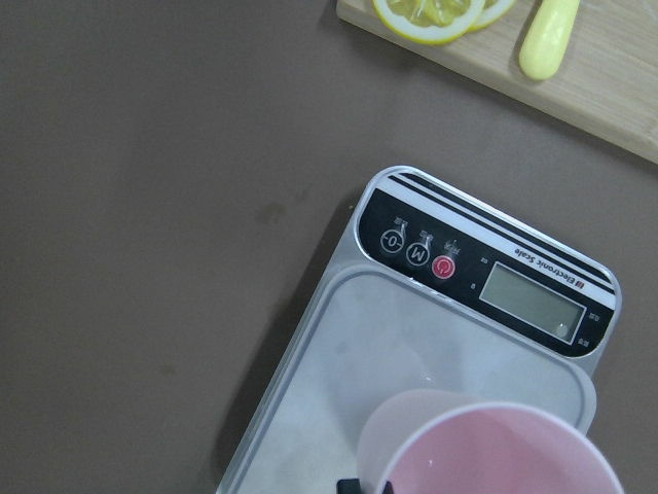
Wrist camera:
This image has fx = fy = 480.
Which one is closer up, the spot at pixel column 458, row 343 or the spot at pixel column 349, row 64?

The spot at pixel column 458, row 343

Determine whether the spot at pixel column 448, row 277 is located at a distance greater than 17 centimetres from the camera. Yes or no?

Yes

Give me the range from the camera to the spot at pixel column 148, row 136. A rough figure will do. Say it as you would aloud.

Twenty-five centimetres

